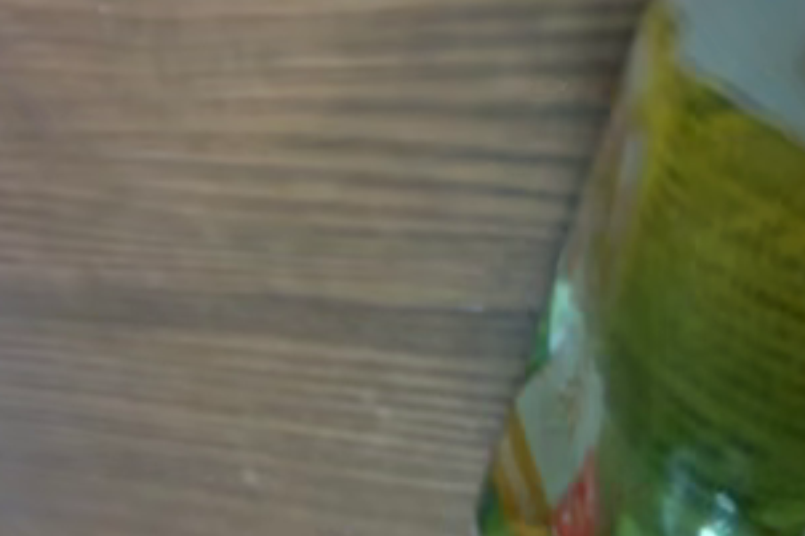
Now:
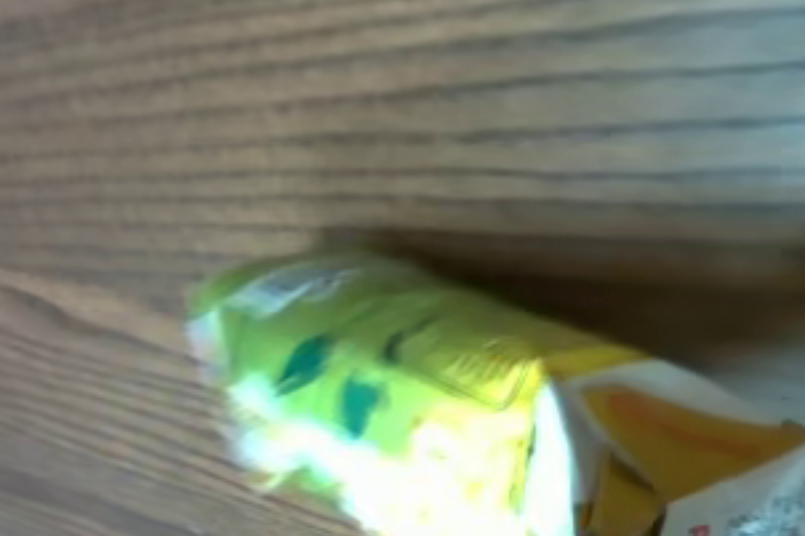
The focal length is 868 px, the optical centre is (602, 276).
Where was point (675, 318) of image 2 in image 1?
out of view
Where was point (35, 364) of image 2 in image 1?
[126, 66]
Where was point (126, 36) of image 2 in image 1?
out of view
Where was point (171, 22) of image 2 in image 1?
out of view
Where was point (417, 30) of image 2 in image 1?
out of view
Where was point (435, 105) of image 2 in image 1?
out of view
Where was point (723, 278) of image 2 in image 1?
out of view
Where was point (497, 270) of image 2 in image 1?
out of view
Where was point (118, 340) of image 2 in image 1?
out of view
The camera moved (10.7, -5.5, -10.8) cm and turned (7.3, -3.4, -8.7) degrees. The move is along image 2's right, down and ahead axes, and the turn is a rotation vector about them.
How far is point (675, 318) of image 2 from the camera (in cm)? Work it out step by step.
Same point in image 1: out of view, so can't triangulate
Estimated depth ≈ 18.0 cm
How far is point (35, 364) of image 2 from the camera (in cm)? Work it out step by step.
Same point in image 1: (126, 66)
Lens distortion: small
With the camera's turn undone = (126, 66) rotated by (-7.3, 3.4, 8.7) degrees = (229, 123)
Parallax in y = 123 - 364 = -241 px
Pixels from centre = 123 - 276 = -153 px
Depth = (focal length · move down - pixels from centre · move ahead) / parallax = (868 · (-5.5) - (-153) · (-10.8)) / (-241) = (-4774 - 1652.4) / (-241) = -6426.4 / (-241) = 26.7 cm
